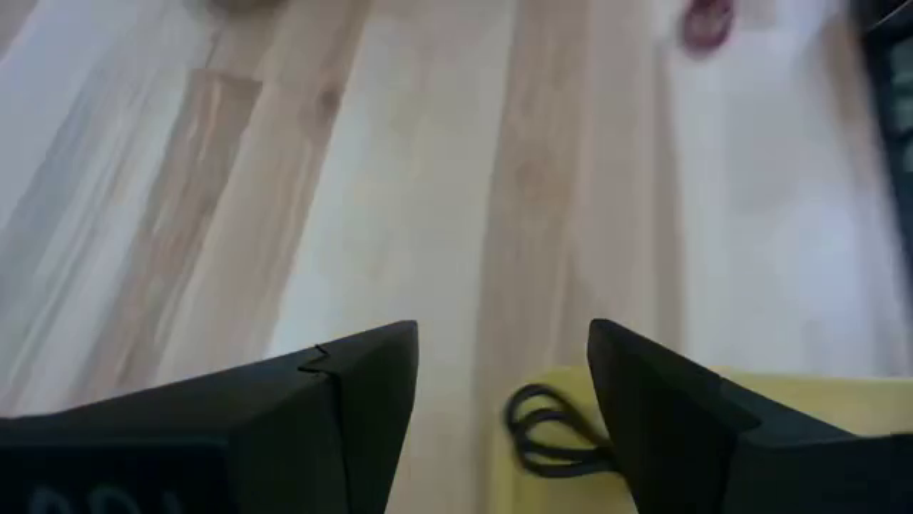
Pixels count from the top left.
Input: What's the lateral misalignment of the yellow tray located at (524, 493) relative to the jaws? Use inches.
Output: 0.7 inches right.
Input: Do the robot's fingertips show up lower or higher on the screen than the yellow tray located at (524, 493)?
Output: Higher.
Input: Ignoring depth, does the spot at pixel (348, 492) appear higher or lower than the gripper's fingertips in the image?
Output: Lower.
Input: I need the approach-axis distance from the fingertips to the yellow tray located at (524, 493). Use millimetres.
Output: Approximately 60 millimetres.
